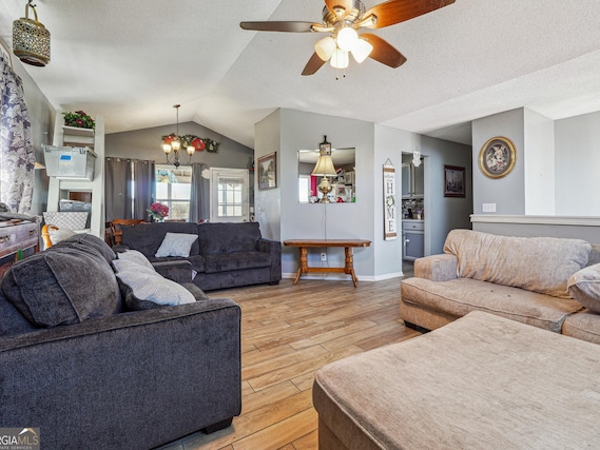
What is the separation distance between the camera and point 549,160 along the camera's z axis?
3.90 meters

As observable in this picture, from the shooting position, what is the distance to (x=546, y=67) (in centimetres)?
258

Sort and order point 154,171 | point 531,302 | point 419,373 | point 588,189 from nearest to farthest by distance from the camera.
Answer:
point 419,373 → point 531,302 → point 588,189 → point 154,171

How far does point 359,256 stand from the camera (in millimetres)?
4293

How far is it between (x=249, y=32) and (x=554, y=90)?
3327 mm

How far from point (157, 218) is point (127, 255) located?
130 inches

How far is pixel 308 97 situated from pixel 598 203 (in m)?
4.14

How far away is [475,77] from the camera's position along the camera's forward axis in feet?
9.33

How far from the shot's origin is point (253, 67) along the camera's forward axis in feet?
11.1

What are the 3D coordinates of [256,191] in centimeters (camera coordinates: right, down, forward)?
(-74, -58, 495)

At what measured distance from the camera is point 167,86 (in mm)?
4039

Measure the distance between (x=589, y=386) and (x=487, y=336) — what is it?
0.37m

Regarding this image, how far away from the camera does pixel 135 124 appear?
5.75 m

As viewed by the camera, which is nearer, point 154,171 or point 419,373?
point 419,373

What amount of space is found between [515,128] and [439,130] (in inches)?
48.0

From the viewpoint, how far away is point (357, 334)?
2.31 meters

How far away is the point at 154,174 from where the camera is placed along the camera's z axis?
20.3 feet

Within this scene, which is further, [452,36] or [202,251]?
[202,251]

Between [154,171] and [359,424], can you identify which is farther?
[154,171]

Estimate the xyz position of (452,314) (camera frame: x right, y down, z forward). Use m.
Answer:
(1.08, 0.63, 1.96)

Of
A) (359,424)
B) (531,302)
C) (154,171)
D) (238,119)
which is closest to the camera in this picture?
(359,424)

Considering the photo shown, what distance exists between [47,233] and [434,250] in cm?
540

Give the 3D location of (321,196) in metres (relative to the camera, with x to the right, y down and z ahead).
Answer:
(0.33, -0.43, 4.28)
